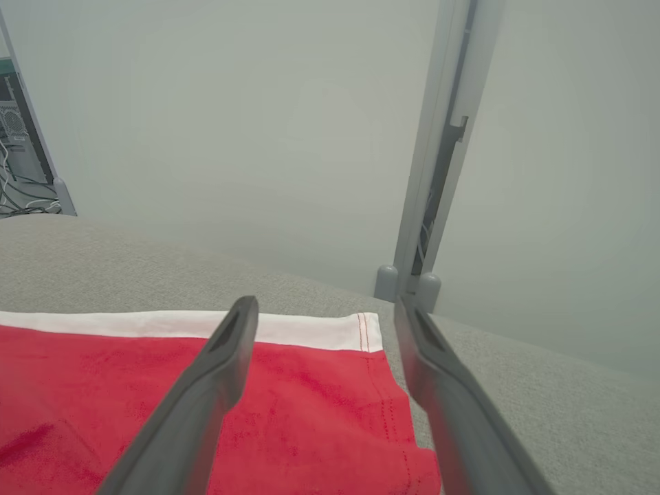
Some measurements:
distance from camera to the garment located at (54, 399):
17 centimetres
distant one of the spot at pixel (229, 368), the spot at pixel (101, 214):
the spot at pixel (101, 214)
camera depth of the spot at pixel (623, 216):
46 centimetres
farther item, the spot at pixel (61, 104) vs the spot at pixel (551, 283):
the spot at pixel (61, 104)
